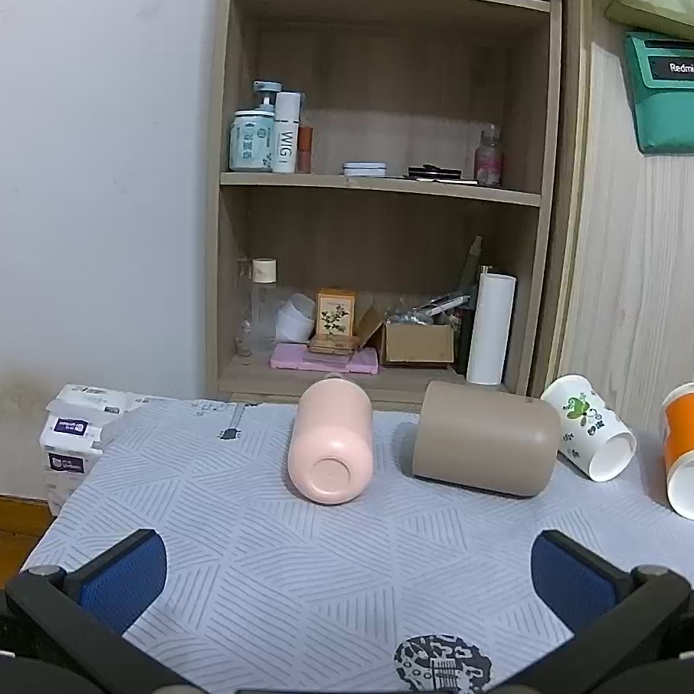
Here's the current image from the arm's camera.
Prompt: Which side of the pink cup at x=331, y=444, left or right as the camera sees it, would you poke so that it slides closer to the large tan cup at x=482, y=440? Return JSON.
Response: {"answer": "left"}

Prompt: Which direction should the pink cup at x=331, y=444 be nudged, left or right, to bring it sideways toward the large tan cup at x=482, y=440 in the picture? Return JSON.
Response: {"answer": "right"}

